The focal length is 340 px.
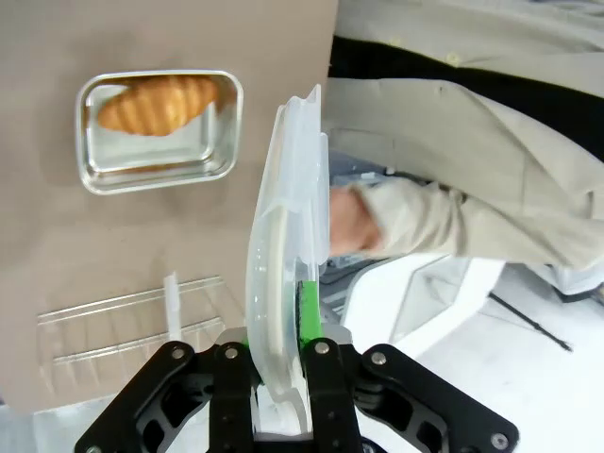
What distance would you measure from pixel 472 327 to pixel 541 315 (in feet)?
1.99

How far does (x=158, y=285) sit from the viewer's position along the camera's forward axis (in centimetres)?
46.3

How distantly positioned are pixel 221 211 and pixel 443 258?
78.7cm

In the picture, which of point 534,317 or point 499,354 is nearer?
point 499,354

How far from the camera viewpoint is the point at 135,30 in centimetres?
31.1

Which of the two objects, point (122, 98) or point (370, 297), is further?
point (370, 297)

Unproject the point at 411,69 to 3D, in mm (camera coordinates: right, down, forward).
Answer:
(144, -222, 415)

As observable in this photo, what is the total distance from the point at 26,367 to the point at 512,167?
75.5cm

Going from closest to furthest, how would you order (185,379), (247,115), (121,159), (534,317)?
(185,379)
(121,159)
(247,115)
(534,317)

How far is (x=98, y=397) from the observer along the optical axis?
47.0 cm

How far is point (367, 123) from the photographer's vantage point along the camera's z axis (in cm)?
49.7

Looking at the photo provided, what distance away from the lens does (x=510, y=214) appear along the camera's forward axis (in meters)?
0.41

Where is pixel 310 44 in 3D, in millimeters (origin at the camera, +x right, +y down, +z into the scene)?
(7, -267, 439)

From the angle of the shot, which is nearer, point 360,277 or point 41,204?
point 41,204

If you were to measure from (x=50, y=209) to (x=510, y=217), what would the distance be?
1.971ft

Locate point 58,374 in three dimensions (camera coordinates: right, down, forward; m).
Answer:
(-0.395, 0.226, 0.411)

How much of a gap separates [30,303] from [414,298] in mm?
987

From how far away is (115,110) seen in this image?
329 mm

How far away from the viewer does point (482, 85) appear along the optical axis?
1.164 feet

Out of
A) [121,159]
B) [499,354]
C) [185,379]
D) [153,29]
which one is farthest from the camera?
[499,354]

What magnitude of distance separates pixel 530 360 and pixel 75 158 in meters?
2.30

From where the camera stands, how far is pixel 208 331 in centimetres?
55.0

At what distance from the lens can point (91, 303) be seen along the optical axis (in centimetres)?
40.9
